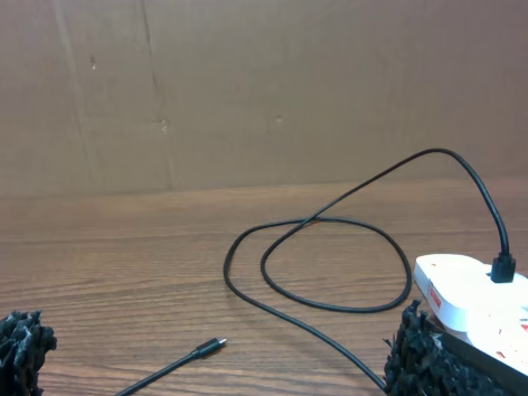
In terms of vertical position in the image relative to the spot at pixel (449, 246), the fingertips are further down.
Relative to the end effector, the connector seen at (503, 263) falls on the right.
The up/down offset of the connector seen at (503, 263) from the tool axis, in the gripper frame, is 90 millimetres down.
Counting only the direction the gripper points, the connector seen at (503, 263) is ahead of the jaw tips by 164 millimetres.
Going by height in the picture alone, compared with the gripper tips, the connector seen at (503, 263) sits higher.
